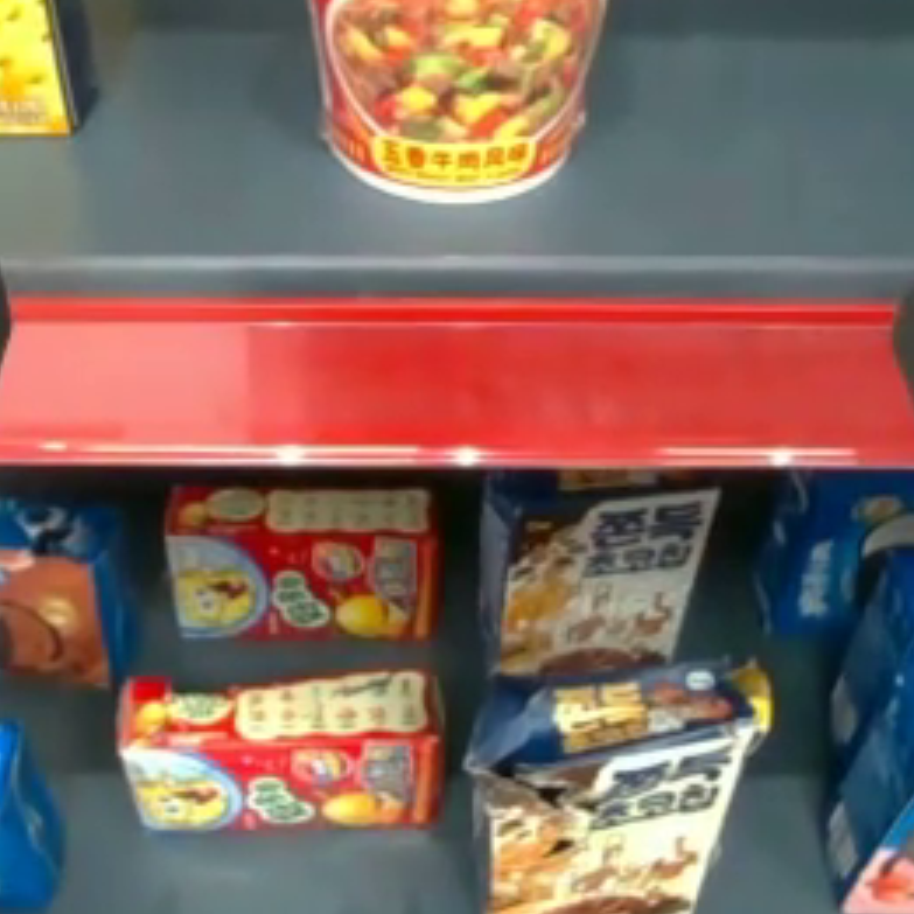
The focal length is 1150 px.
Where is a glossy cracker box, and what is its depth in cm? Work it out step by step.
Pixel: (295, 562)
Opposite edges: (169, 563), (435, 563)
Size in the image = 435 - 169 = 266 px
True size ≈ 14.8 cm
Distance = focal length · true size / size in the image = 1150 · 14.8 / 266 = 64.0 cm
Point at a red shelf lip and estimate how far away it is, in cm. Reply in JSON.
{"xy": [435, 383], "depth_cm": 27.1}
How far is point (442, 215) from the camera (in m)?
0.287
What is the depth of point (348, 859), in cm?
57.5
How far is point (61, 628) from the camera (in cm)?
62.6
